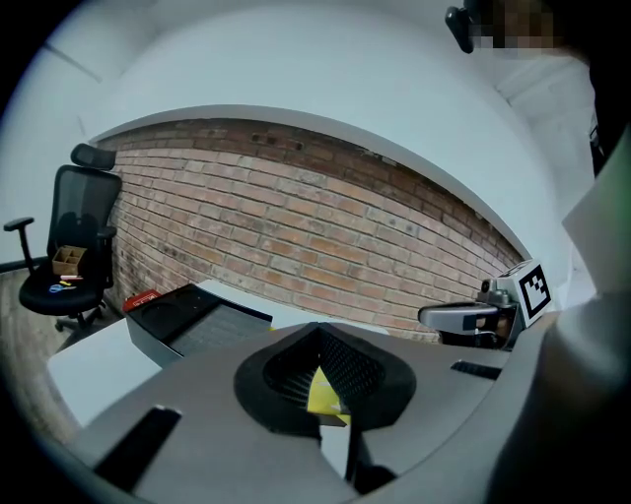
[INFO] the point at (354, 310) to the box at (187, 316) dist: 0.562 meters
[INFO] camera range to the point at (339, 265): 0.568 meters
[INFO] the box at (187, 316) depth (from camera): 0.230 meters
[INFO] the point at (354, 310) depth value: 0.588 meters
[INFO] the point at (297, 248) depth from viewpoint: 0.558 meters
[INFO] z offset the point at (274, 196) from the point at (354, 382): 0.475 meters
